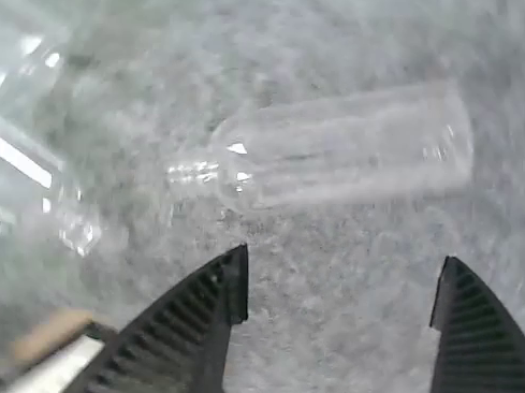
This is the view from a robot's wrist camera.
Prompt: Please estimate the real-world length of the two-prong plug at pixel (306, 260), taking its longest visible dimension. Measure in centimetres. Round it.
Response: not in view

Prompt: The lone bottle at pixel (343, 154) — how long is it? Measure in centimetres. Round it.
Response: about 14 centimeters

